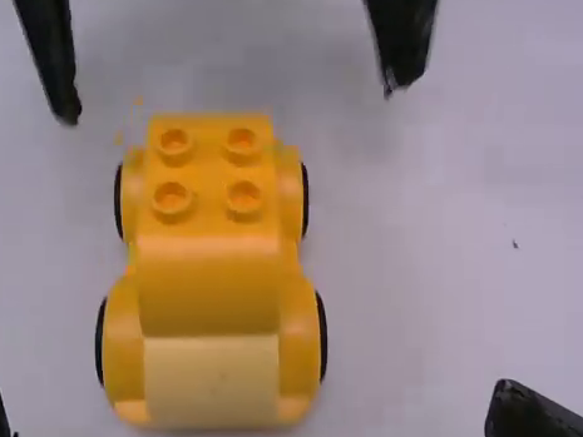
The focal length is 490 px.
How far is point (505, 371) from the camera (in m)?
0.154
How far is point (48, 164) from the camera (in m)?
0.191
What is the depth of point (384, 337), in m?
0.159
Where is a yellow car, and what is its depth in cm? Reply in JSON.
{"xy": [208, 277], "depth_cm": 10.9}
